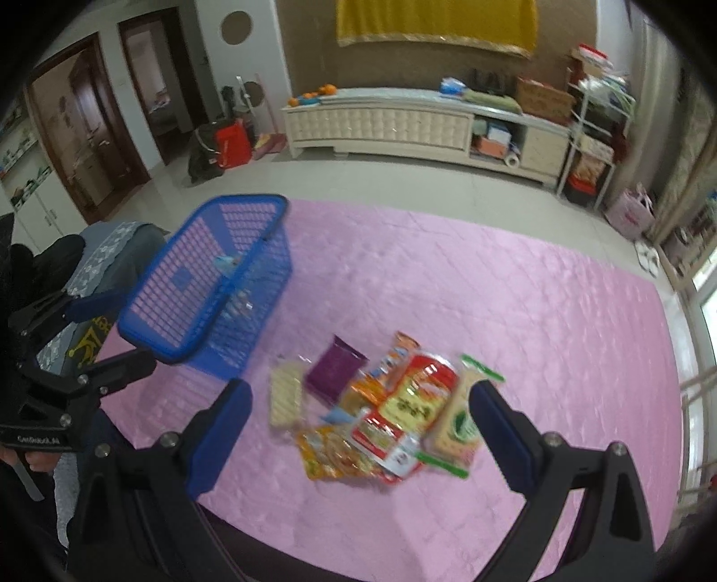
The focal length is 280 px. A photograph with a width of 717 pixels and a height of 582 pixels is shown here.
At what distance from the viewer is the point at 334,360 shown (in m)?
0.321

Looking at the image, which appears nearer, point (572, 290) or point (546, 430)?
point (546, 430)

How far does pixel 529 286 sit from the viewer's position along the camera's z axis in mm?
363

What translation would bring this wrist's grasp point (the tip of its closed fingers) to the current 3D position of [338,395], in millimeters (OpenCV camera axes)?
(-25, 66, 166)

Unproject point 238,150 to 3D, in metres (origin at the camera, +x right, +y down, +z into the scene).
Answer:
(-0.848, -1.079, 1.570)

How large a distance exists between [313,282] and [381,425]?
0.231 m

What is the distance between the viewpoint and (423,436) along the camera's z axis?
25.1cm

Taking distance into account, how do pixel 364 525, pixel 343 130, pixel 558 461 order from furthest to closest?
pixel 343 130
pixel 364 525
pixel 558 461

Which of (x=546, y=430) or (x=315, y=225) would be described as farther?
(x=315, y=225)

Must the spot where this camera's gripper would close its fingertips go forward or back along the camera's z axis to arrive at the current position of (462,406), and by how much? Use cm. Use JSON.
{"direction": "forward", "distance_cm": 12.9}

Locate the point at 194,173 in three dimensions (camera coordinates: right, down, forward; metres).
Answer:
(-1.168, -0.921, 1.524)

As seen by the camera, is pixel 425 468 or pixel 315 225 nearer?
pixel 425 468

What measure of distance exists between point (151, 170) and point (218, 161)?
4.047 feet

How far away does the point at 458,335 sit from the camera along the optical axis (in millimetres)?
331

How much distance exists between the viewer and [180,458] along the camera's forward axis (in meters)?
0.058

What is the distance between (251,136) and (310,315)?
6.314ft

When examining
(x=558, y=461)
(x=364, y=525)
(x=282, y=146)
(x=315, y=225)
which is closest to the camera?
(x=558, y=461)

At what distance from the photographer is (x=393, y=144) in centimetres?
135.3

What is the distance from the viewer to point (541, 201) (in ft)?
3.819

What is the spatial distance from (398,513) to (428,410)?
0.116 meters

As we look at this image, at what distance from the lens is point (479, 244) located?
420 millimetres

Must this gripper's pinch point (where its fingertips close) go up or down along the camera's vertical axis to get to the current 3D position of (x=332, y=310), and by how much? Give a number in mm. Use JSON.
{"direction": "up", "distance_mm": 29}

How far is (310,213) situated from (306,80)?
64.85 inches

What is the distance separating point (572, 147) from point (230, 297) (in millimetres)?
1653

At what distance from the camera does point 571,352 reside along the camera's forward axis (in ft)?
0.964

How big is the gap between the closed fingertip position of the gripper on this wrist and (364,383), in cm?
14.6

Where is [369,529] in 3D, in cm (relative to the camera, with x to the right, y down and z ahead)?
(1.0, 22.8, 21.0)
